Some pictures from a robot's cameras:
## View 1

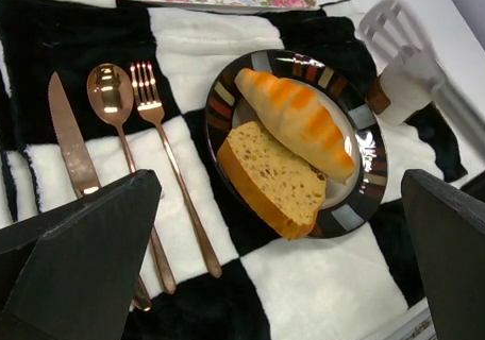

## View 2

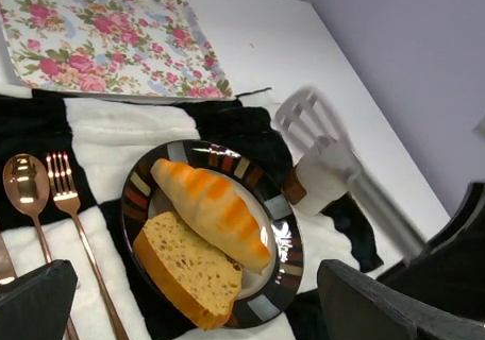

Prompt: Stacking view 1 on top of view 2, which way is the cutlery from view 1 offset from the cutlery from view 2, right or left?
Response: Right.

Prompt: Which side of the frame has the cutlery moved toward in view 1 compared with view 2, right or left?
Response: Right.

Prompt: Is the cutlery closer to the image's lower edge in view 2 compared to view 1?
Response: Yes.

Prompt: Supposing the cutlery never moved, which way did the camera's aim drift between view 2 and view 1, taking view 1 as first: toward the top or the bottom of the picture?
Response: The top.

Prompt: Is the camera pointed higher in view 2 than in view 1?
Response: Yes.

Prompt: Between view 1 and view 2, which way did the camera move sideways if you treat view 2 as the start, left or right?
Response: Left.

